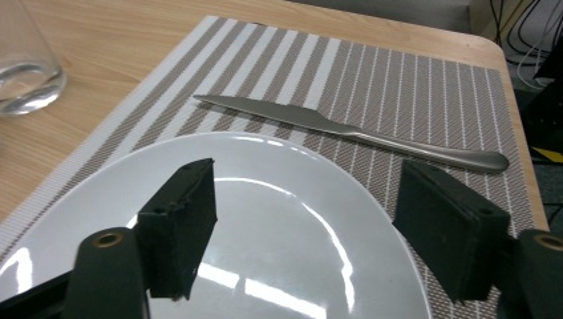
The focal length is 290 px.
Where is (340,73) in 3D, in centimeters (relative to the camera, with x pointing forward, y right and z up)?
(26.0, 5.4, 7.7)

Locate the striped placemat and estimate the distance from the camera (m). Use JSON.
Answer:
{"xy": [410, 85], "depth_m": 0.252}

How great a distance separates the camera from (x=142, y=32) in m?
0.295

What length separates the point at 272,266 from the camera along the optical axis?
153mm

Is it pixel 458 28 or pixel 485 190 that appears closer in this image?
pixel 485 190

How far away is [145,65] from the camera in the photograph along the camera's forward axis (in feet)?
0.856

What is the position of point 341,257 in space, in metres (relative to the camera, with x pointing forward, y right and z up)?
(0.153, 0.033, -0.052)

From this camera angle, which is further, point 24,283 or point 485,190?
point 485,190

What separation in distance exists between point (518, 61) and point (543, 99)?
400mm

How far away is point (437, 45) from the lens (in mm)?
292

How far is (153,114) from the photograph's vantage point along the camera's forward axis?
22.4cm

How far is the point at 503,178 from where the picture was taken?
0.196m

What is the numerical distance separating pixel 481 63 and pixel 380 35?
10.0cm

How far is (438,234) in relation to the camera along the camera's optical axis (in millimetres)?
79

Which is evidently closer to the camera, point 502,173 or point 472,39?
point 502,173

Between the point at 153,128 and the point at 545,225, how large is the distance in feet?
0.882

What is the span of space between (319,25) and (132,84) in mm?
198

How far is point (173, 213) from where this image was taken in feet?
0.214
